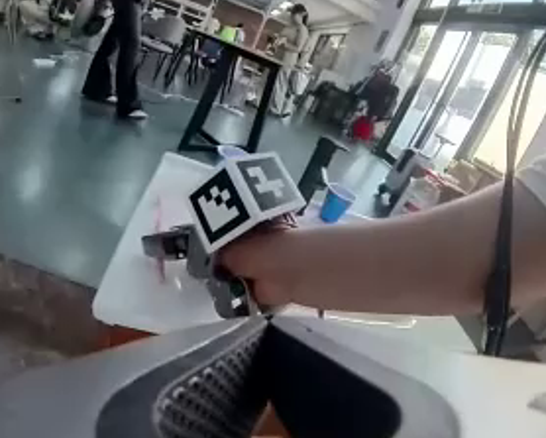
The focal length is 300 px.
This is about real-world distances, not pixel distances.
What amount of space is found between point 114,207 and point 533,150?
308.0 cm

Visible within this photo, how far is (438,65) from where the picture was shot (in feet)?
11.704

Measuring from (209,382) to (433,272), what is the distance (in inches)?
7.43

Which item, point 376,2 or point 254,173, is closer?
point 254,173

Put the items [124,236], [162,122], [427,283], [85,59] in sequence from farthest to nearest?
[85,59]
[162,122]
[124,236]
[427,283]

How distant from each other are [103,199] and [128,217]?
0.477 feet

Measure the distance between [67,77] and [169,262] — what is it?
8.554 ft

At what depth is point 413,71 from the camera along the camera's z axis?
406.0 centimetres

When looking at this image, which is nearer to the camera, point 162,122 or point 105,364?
point 105,364

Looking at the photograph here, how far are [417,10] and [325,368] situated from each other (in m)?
5.862

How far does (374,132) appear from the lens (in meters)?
4.502

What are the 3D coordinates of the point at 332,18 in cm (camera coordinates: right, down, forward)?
(124.9, -404.3, 510.8)

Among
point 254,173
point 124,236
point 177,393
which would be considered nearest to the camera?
point 177,393

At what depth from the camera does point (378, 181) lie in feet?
10.338

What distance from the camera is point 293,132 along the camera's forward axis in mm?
3510

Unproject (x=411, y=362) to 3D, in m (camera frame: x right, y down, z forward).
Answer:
(0.039, 0.041, 0.077)

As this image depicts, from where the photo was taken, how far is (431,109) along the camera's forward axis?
3614mm

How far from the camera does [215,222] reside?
0.262 meters

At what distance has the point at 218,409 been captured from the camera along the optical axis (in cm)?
8.6

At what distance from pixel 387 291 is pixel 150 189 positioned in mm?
410

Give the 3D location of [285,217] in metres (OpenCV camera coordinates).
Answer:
(0.012, -0.002, 0.270)

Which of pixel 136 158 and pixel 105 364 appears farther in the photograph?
pixel 136 158

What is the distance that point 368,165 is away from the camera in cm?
354.8
